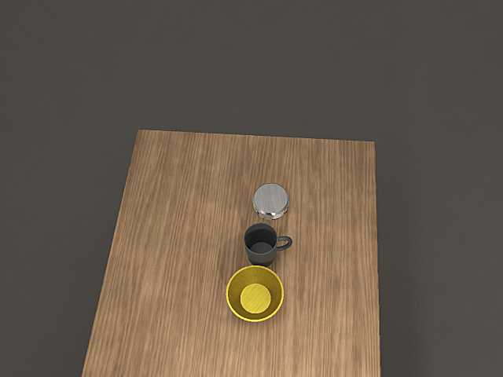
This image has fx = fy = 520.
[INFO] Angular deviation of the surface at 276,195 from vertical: 90°
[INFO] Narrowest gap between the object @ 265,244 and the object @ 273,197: 0.052 m
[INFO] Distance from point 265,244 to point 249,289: 0.111 m
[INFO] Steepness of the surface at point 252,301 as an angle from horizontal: 0°
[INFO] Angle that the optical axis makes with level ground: 62°
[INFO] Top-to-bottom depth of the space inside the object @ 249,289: 0.041 m
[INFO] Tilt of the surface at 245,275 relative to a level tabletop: 60°
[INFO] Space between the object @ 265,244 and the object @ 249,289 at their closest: 0.008 m
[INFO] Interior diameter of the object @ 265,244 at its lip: 0.069 m
